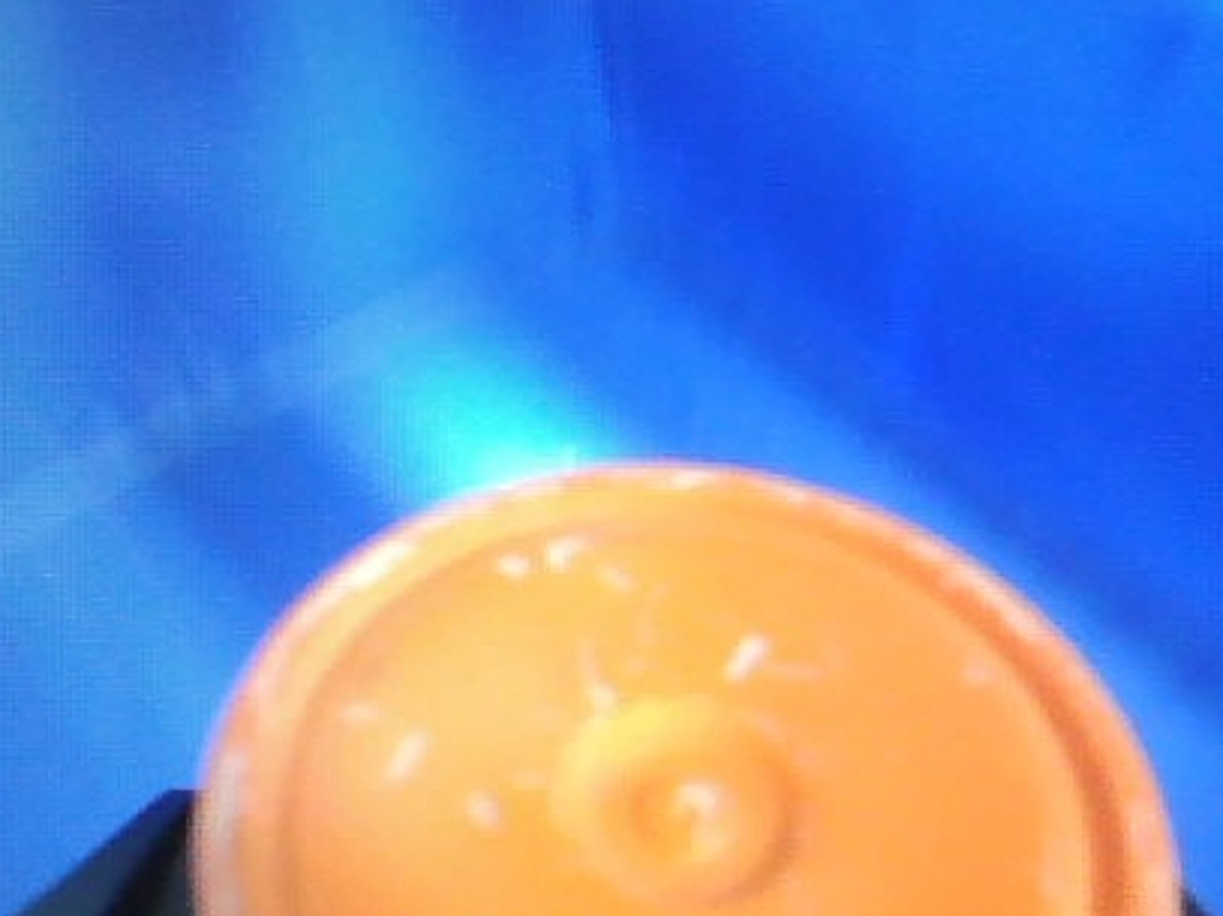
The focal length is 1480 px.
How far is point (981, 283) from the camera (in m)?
0.344
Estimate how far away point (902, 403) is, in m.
0.389
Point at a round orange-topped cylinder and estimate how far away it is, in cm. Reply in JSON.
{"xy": [686, 869], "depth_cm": 7.6}
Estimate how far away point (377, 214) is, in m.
0.415
